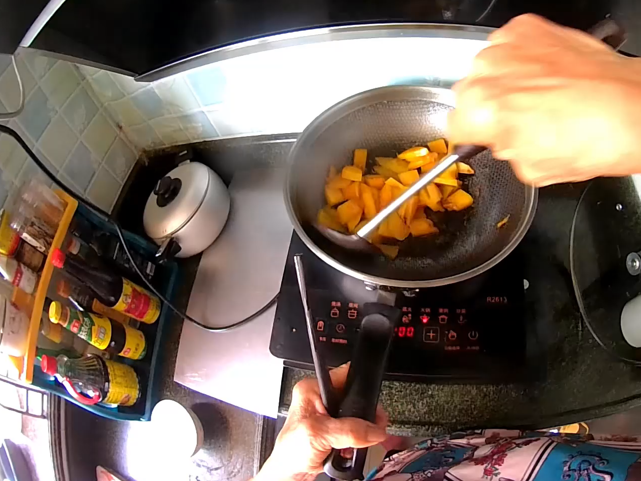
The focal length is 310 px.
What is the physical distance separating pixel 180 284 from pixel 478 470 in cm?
64.1

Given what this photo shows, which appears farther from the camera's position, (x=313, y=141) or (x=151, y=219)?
(x=151, y=219)

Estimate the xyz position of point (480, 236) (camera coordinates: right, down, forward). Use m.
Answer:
(0.200, -0.004, 0.351)

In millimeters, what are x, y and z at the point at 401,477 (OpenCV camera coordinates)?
(59, 217, 211)

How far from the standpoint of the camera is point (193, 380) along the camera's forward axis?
1.786 feet

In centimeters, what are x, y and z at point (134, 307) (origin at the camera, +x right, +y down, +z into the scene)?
(-38.7, 13.9, 54.1)

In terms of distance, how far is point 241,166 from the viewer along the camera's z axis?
0.720 m

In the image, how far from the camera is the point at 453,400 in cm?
41.8

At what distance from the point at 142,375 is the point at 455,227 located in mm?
676

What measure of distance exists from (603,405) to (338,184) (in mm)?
603

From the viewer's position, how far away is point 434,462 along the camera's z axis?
240mm

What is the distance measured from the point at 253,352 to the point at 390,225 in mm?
358

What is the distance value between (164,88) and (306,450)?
27.62 inches

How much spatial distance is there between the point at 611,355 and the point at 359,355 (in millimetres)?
512

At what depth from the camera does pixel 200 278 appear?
63.2 cm

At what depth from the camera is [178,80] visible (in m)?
0.544

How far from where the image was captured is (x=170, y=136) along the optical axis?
28.21 inches

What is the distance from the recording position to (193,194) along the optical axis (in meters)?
0.602

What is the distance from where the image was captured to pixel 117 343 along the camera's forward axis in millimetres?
504

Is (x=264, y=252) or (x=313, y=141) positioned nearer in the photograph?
(x=313, y=141)
